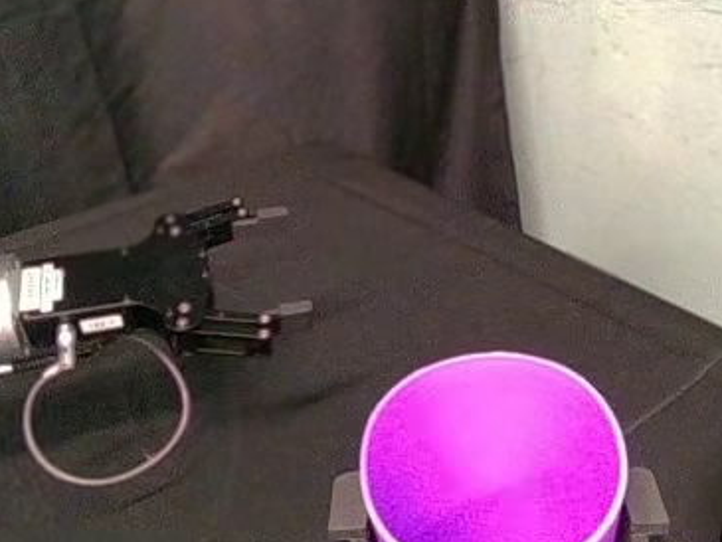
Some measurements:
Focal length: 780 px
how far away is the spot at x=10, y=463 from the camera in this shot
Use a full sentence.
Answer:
From the look of it, the spot at x=10, y=463 is 50.6 cm from the camera.
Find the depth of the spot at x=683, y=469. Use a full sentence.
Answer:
Measured from the camera, the spot at x=683, y=469 is 41.7 cm away.
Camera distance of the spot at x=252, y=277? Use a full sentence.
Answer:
Measured from the camera, the spot at x=252, y=277 is 67.5 cm away.
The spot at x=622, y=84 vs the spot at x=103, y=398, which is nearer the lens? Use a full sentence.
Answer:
The spot at x=622, y=84 and the spot at x=103, y=398 differ in depth, and the closer of them is the spot at x=103, y=398.
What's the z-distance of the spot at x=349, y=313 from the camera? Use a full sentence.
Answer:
The picture puts the spot at x=349, y=313 at a depth of 60.3 cm.
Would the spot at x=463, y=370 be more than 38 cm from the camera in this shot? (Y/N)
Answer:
N
